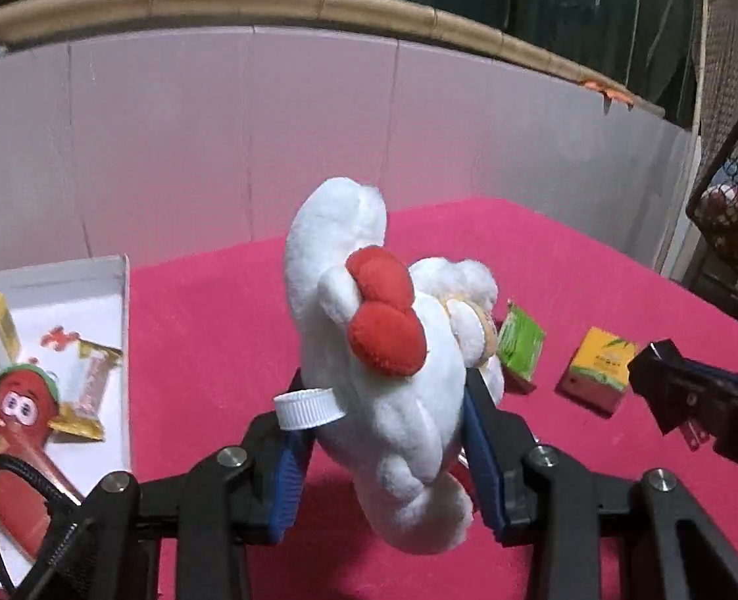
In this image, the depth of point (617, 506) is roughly 6.3 cm.
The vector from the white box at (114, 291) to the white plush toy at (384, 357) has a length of 36.5 cm.
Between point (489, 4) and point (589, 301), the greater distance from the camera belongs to point (489, 4).
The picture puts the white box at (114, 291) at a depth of 34.4 cm.
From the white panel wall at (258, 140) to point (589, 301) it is 41.5 cm.
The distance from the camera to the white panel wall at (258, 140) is 41.0 cm.
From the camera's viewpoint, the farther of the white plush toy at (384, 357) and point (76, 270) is point (76, 270).
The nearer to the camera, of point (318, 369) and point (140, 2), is point (318, 369).
